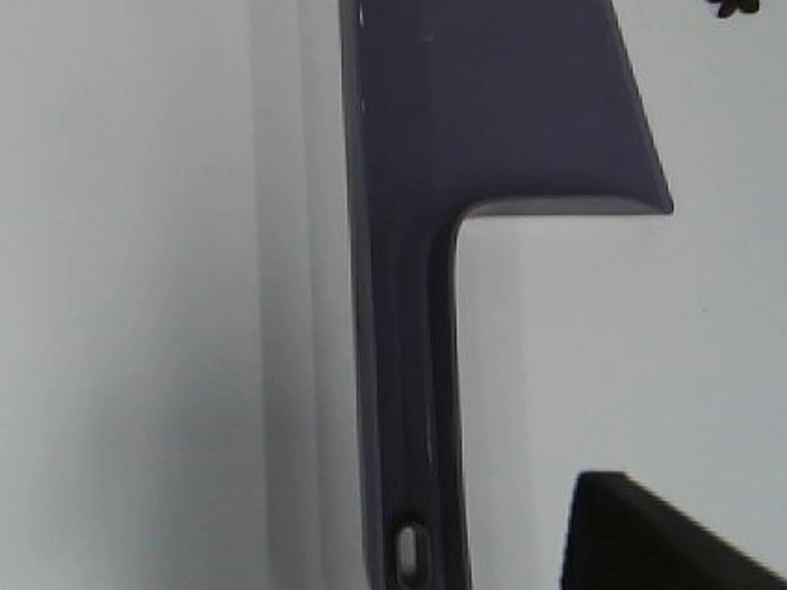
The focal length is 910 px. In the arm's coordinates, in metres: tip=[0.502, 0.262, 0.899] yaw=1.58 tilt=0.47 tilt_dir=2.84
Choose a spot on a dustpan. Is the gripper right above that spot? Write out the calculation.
Dustpan: pixel (479, 65)
Going straight down, the gripper lands at: (174, 442)
Gap right in the image ~ 0.109 m
Gap up in the image ~ 0.137 m
Image right, in the arm's axes = (cos(yaw), sin(yaw)) = (cos(1.58), sin(1.58)) = (-0.009, 1.000)
Image up, in the arm's axes = (-sin(yaw), cos(yaw)) = (-1.000, -0.009)
Move = gap right * image right + gap up * image up = 0.109 * (-0.009, 1.000) + 0.137 * (-1.000, -0.009) = (-0.138, 0.108) m
New position = tip + move = (0.502, 0.262) + (-0.138, 0.108) = (0.364, 0.370) m
Distance to move = sqrt((-0.138)**2 + 0.108**2) = 0.175 m
Lined up (within 0.02 m)? 0.175 >= 0.02, so no
